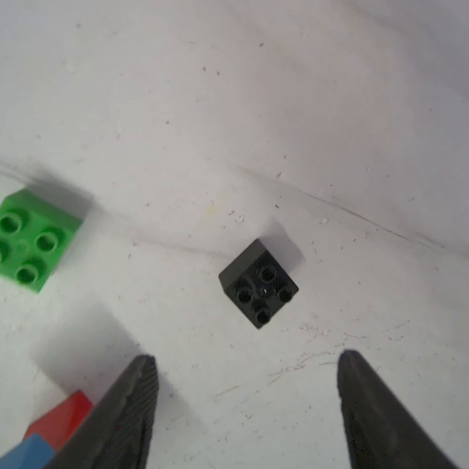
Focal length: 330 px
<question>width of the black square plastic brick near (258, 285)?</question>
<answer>Approx. 3.6 centimeters</answer>
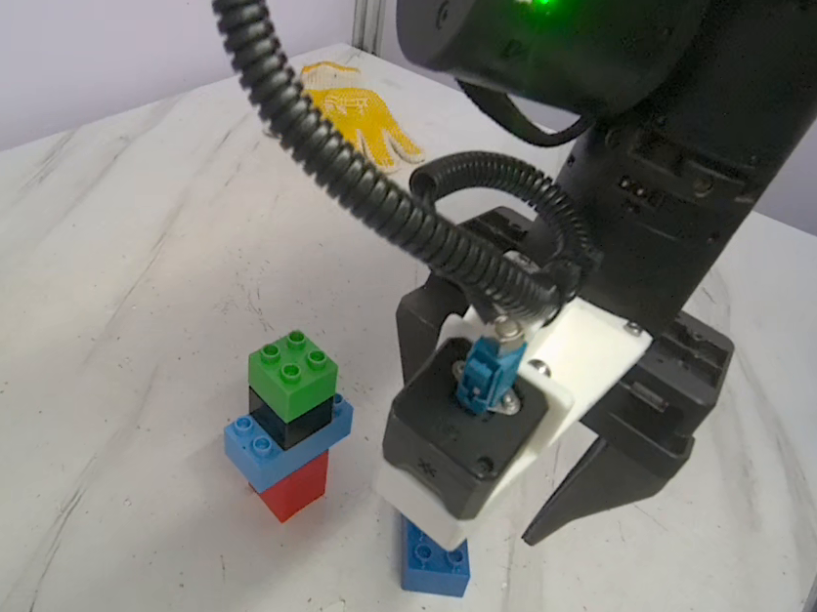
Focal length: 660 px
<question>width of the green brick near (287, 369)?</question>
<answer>Approx. 3.7 centimeters</answer>
